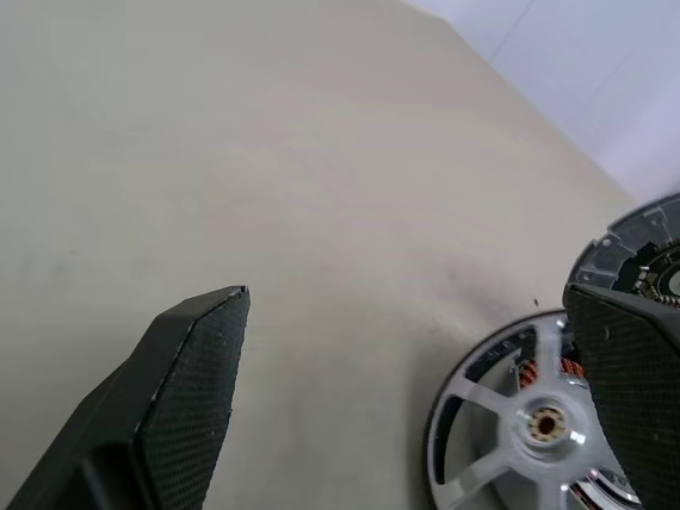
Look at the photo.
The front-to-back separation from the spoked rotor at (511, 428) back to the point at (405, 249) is 10.4 cm.
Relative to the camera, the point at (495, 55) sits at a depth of 74.0 cm.
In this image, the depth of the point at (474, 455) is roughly 15.3 cm.
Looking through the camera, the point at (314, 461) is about 14.3 cm away.
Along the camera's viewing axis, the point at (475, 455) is 15.3 cm out.
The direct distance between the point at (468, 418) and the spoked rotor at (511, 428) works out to 2.0 cm.
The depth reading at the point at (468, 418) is 15.8 cm.
